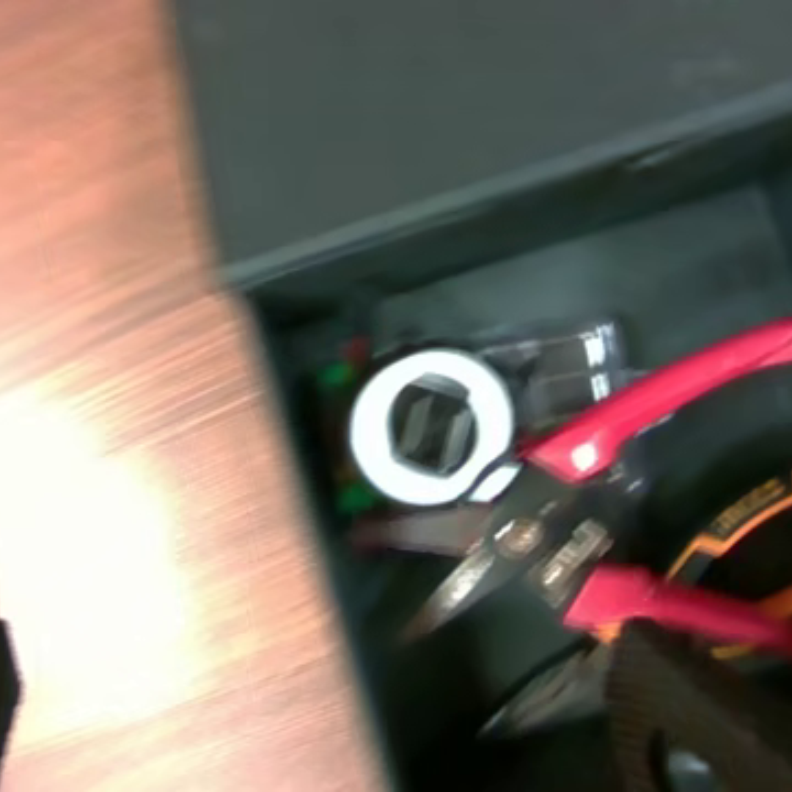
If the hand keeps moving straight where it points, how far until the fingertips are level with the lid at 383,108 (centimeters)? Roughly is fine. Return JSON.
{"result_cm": 17}
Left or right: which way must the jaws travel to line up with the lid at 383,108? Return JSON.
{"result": "right"}
